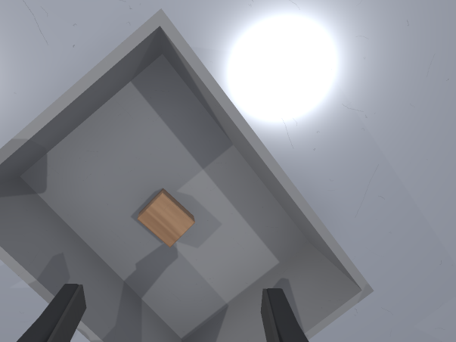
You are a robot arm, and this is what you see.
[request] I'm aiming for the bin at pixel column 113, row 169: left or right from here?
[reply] left
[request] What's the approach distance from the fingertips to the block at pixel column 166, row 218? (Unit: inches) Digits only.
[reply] 3.4
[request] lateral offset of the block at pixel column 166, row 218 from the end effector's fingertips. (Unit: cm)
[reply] 1.3 to the left
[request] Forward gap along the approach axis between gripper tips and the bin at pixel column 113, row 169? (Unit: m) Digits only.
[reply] 0.105
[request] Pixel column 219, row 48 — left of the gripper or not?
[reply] No
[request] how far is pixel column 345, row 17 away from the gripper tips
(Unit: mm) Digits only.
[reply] 226
